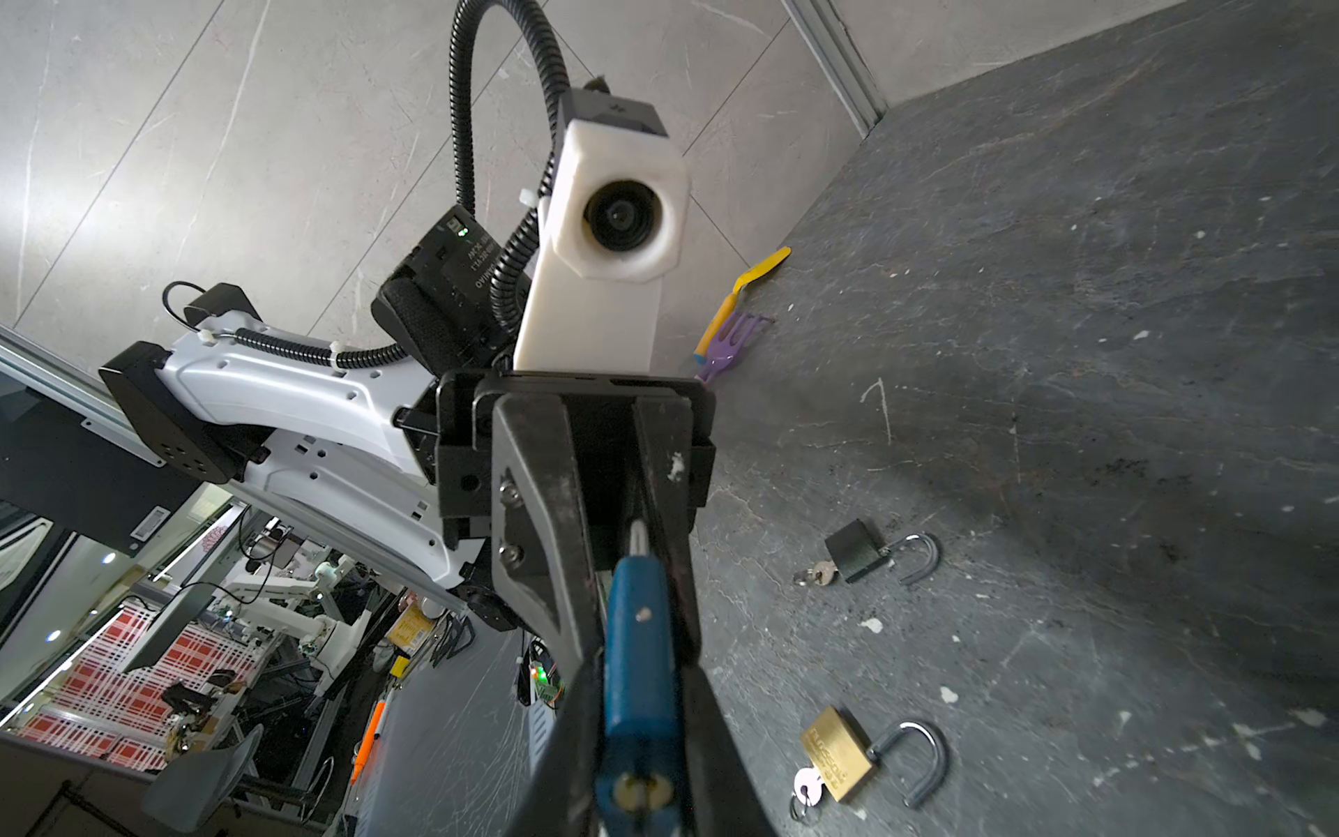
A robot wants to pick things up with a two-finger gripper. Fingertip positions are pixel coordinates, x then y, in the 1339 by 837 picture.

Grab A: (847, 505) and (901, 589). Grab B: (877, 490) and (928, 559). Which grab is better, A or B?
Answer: A

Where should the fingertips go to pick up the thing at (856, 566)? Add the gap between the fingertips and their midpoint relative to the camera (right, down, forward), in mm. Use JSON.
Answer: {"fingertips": [[826, 575], [895, 525]], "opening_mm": 56, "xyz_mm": [149, 84, 316]}

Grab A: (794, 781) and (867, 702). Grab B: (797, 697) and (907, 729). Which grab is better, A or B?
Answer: A

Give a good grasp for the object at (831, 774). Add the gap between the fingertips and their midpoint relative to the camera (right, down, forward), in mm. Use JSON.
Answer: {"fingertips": [[809, 793], [872, 714]], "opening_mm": 54, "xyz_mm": [111, 173, 257]}

